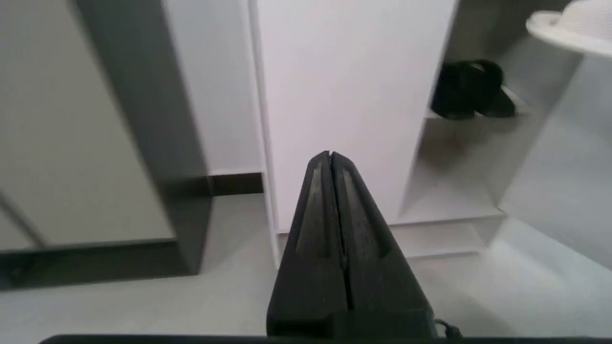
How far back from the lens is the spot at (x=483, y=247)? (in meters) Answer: Roughly 0.783 m from the viewpoint.
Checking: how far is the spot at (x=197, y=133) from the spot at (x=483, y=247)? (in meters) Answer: Roughly 0.790 m in a straight line.
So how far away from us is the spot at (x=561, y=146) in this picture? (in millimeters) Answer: Its depth is about 577 mm.
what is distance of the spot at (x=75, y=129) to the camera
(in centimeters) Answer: It's 47.0 cm away.
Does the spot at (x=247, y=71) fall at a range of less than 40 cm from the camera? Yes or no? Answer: no
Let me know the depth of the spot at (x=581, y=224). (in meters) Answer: Its depth is about 0.603 m.
